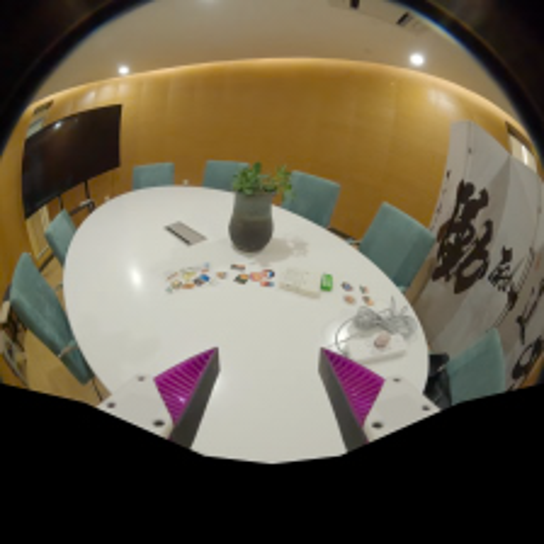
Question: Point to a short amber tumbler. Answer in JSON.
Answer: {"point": null}

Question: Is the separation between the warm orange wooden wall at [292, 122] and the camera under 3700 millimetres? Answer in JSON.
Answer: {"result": true}

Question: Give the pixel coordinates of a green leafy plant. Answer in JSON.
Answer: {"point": [248, 180]}

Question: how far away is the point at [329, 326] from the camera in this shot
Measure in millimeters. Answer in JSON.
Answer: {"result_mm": 675}

